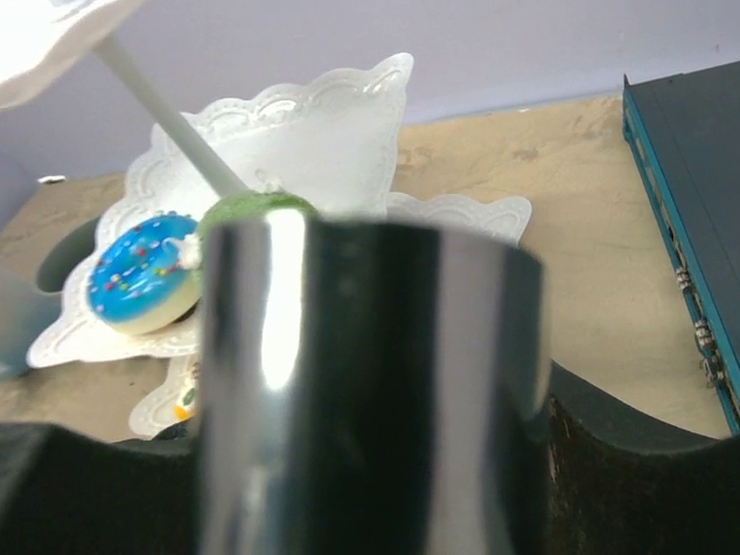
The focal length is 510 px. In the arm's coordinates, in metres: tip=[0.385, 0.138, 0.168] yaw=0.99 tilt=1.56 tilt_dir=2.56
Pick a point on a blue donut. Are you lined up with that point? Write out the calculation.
Blue donut: pixel (141, 286)
Spot straight below the gripper: (501, 465)
Gap right in the image ≈ -0.143 m
Gap up in the image ≈ 0.064 m
Image right, in the arm's axes = (cos(yaw), sin(yaw)) = (cos(0.99), sin(0.99)) = (0.549, 0.836)
Image up, in the arm's axes = (-sin(yaw), cos(yaw)) = (-0.836, 0.549)
Move = gap right × image right + gap up × image up = -0.143 × (0.549, 0.836) + 0.064 × (-0.836, 0.549) = (-0.132, -0.084) m
Goal = tip + move = (0.385, 0.138) + (-0.132, -0.084) = (0.253, 0.054) m
Length of the move = √((-0.132)² + (-0.084)²) = 0.156 m
Lined up (within 0.02 m)? 0.156 ≥ 0.02, so no
